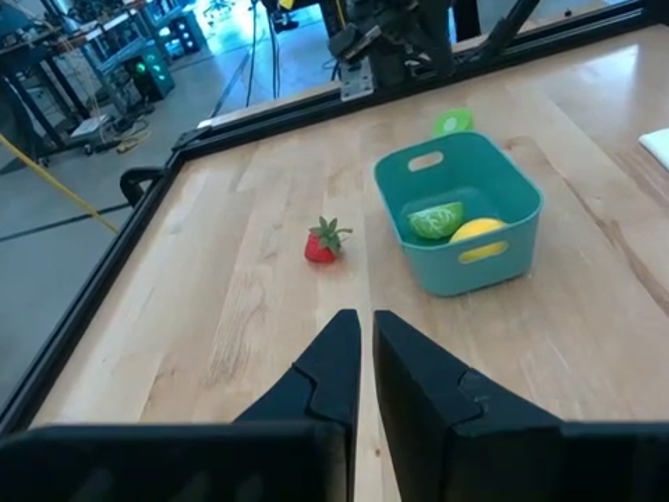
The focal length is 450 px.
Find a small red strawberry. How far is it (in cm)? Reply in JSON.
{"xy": [325, 241], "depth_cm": 40.8}
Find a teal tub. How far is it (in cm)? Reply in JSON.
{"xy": [460, 172], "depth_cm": 42.0}
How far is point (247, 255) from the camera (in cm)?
47.6
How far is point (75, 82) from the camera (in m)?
3.722
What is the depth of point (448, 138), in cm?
40.4
